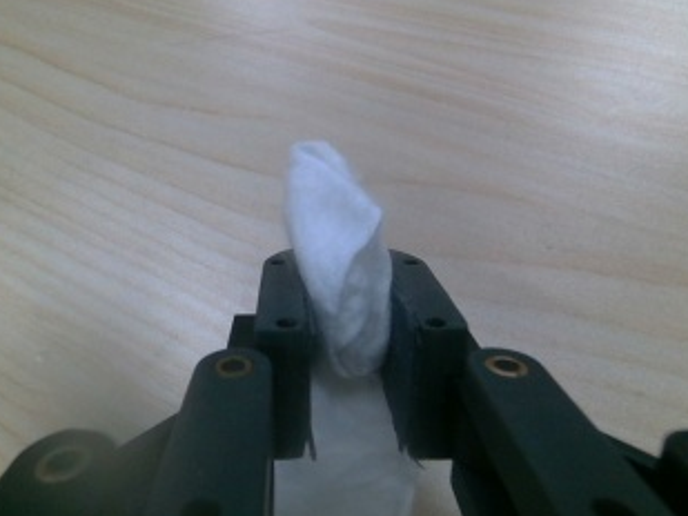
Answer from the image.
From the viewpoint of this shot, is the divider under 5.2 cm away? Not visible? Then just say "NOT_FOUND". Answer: NOT_FOUND
Is there a white tissue wad in view? Answer: yep
In the actual world, pixel (10, 125) is how far from pixel (67, 50), in centimetres? Answer: around 3.8 cm
